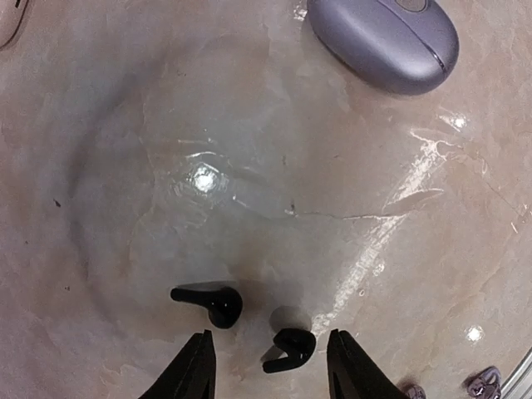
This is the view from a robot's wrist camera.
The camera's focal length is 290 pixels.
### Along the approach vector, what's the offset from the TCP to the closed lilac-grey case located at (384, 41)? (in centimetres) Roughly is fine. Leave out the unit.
4

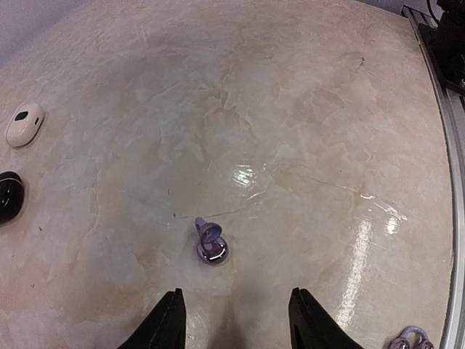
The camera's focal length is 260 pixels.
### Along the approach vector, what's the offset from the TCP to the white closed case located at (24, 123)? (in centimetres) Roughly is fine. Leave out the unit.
14

